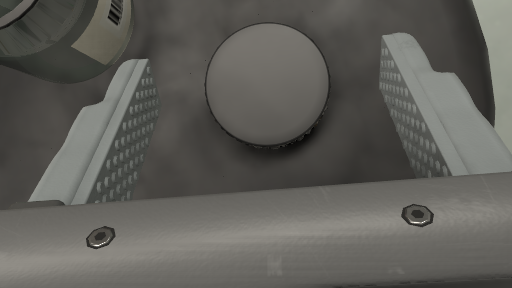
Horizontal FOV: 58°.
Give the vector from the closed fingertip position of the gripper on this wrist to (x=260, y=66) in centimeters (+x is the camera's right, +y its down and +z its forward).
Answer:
(-0.2, -0.8, 3.5)

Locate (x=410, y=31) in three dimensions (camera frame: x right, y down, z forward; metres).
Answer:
(0.070, -0.051, 0.207)

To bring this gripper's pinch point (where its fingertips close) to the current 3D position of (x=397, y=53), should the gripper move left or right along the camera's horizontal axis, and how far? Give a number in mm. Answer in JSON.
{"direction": "right", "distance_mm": 40}

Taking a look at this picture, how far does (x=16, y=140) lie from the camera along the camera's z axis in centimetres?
22.0

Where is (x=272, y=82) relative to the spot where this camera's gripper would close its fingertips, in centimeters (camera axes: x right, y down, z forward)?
(0.4, -0.1, 3.4)

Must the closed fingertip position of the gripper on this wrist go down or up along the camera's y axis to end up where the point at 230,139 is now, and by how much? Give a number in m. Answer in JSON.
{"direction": "down", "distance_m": 0.023}

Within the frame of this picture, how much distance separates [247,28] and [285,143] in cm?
5.2

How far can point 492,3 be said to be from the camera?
752mm

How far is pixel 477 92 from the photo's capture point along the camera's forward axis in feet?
0.673

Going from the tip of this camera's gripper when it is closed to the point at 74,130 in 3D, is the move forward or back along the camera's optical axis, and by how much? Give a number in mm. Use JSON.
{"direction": "back", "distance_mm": 36}

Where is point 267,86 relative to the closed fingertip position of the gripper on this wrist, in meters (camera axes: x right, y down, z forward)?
(0.001, 0.001, 0.034)

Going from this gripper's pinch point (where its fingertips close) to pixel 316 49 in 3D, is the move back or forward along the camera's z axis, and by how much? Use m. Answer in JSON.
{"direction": "forward", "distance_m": 0.033}

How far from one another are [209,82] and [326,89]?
5.0cm

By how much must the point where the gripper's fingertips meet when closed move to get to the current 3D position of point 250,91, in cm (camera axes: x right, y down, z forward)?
(-0.6, 0.3, 3.5)

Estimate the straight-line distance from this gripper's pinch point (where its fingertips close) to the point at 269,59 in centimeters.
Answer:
3.6

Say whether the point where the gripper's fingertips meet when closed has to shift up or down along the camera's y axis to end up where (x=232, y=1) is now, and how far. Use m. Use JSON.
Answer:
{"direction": "up", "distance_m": 0.041}

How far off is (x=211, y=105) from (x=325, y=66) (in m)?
0.051

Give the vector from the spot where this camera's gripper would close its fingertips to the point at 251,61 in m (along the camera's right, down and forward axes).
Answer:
(-0.005, -0.010, 0.035)

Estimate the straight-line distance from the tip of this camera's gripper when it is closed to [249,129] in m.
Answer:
0.039

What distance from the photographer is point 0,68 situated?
0.731 ft
